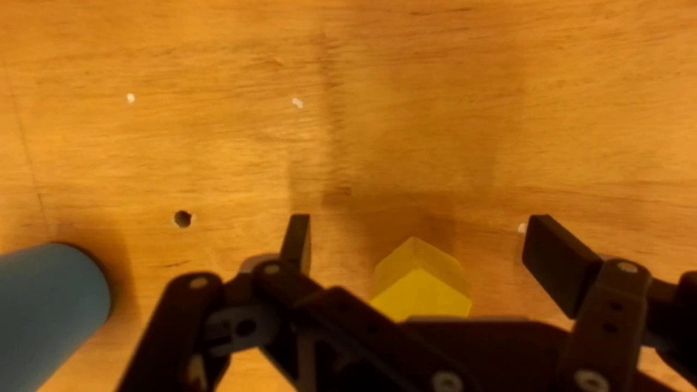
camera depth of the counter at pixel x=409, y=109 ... 177 millimetres
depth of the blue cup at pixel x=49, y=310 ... 174 millimetres
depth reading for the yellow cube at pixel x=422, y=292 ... 144 millimetres
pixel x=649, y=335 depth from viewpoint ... 115 millimetres
